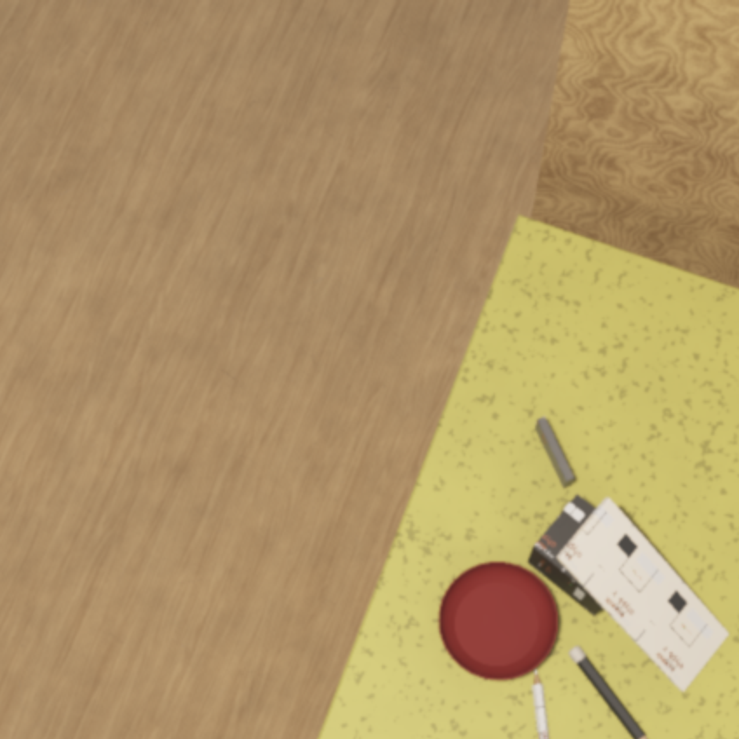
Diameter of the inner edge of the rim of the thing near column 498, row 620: 8.7 centimeters
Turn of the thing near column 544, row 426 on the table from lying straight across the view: 67 deg
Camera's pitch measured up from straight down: 19 deg
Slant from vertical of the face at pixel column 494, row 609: 90 deg
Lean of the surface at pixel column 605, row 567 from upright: 55 deg
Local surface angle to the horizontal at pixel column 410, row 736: 0 deg
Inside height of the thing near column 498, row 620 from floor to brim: 2.0 centimeters
